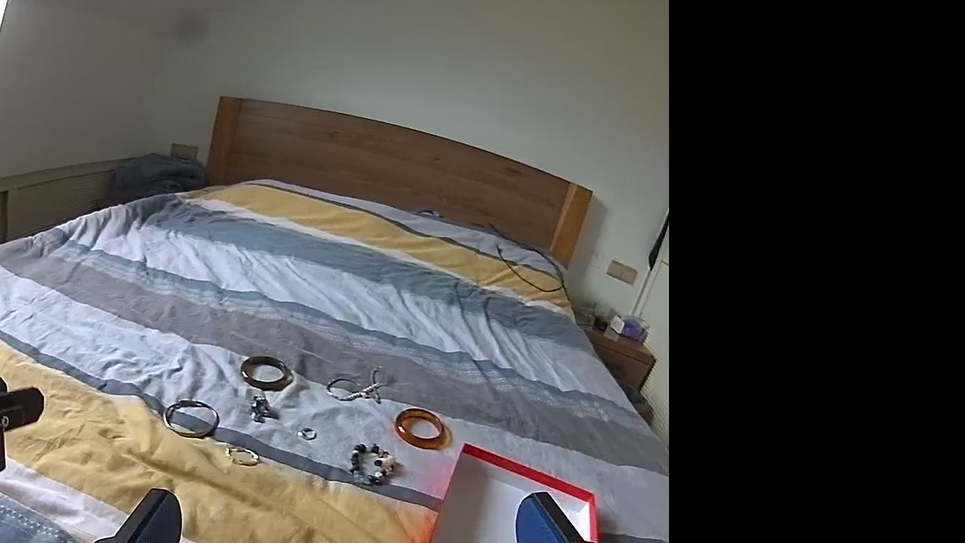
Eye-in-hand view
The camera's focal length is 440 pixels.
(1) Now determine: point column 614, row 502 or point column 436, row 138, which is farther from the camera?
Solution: point column 436, row 138
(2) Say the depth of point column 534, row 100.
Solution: 1.86 m
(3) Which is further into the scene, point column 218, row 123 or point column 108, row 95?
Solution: point column 218, row 123
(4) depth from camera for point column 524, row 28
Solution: 1.79 m
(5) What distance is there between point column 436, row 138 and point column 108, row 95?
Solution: 1.55 m
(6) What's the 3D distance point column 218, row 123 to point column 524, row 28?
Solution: 1.56 m
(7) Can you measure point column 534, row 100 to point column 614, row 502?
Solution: 1.87 m
